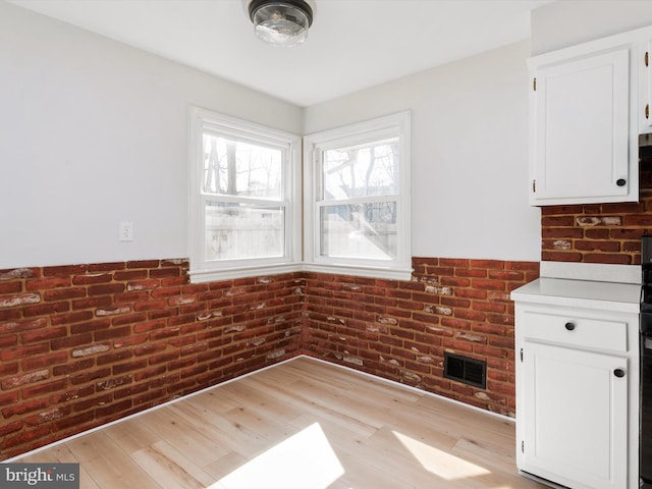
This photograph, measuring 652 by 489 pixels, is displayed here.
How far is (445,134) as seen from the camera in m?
2.68

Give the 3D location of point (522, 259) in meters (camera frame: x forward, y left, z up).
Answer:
(2.34, -1.25, -0.09)

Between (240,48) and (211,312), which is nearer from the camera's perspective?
(240,48)

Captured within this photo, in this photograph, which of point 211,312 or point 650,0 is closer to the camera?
point 650,0

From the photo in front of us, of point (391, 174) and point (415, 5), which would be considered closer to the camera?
point (415, 5)

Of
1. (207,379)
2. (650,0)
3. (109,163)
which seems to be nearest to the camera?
(650,0)

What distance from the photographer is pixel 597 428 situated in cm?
159

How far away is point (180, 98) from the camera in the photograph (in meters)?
2.68

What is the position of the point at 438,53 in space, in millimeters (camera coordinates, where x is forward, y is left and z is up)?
(2523, -770, 1306)

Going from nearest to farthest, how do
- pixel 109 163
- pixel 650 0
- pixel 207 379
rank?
pixel 650 0
pixel 109 163
pixel 207 379

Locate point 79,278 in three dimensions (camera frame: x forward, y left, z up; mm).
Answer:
(2197, 1465, -203)

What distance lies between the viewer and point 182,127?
8.84 ft

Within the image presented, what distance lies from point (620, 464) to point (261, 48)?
291 centimetres

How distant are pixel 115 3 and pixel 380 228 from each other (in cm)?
229

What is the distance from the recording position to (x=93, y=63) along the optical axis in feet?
7.41

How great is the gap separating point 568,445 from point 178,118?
2996 mm

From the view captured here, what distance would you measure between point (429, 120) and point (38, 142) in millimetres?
2506

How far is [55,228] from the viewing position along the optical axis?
2.11 metres

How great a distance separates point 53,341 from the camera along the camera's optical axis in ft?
6.90

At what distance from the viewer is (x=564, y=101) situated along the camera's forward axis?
1.91 metres

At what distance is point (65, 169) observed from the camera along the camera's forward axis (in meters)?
2.15

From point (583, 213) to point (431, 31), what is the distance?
139cm

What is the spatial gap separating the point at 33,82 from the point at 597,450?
334 cm
